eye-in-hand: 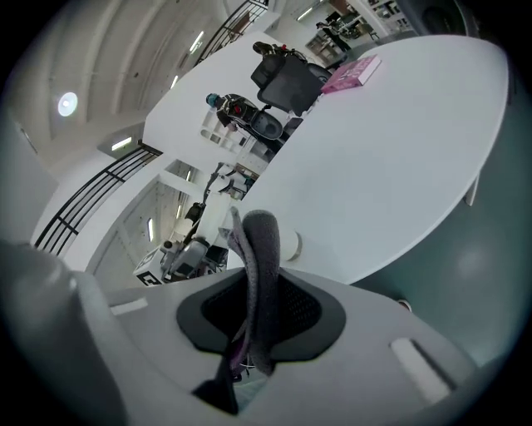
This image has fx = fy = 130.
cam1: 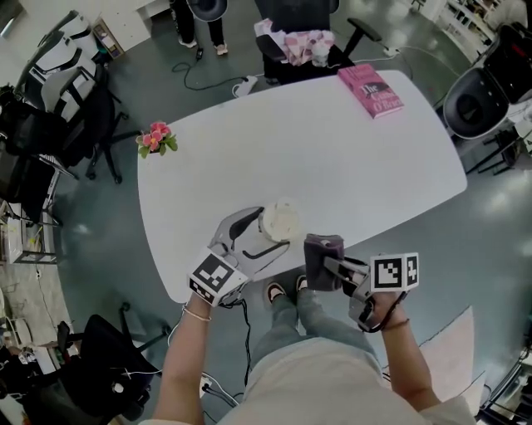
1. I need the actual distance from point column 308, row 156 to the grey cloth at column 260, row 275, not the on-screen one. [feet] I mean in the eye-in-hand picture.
1.2 ft
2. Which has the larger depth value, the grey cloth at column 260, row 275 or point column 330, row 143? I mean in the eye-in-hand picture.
point column 330, row 143
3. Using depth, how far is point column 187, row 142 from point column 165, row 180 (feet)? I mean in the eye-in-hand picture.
3.9 ft
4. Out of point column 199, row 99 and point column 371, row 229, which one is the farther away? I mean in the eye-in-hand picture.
point column 199, row 99
